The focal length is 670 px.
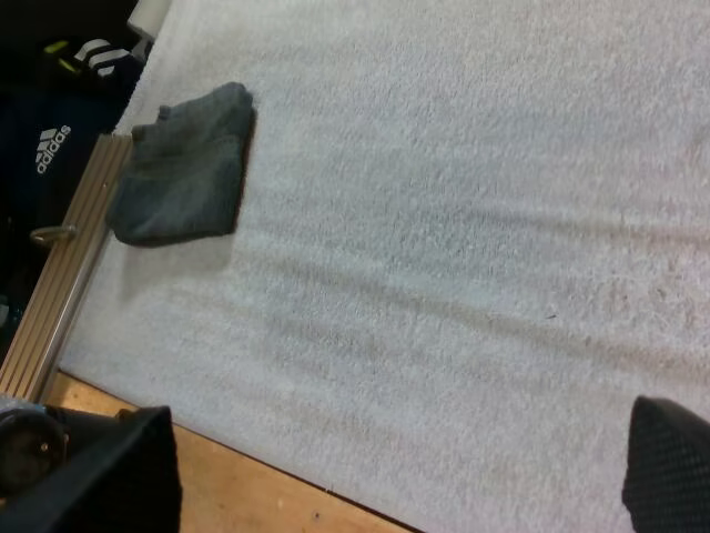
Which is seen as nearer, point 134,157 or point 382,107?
point 382,107

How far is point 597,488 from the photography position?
366mm

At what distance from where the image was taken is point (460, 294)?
0.46 m

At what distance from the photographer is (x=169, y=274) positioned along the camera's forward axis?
0.65m

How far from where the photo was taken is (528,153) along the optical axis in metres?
0.46

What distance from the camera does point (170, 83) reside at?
2.509 ft

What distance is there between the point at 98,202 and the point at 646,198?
57.9 cm

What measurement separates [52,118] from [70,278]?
269 mm

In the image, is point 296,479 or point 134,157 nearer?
point 296,479

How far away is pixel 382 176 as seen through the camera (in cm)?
53.4

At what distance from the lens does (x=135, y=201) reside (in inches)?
27.40

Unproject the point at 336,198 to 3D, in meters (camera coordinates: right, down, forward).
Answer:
(-0.022, -0.065, 0.554)

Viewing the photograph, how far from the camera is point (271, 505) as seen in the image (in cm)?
48.6

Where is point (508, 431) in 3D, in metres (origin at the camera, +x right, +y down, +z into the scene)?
(0.087, 0.092, 0.405)

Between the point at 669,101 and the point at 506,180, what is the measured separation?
0.359 ft

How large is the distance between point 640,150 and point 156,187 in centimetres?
46.5

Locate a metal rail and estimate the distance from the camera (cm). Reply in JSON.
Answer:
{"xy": [62, 289], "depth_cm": 73.6}

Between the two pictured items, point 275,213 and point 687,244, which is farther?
point 275,213
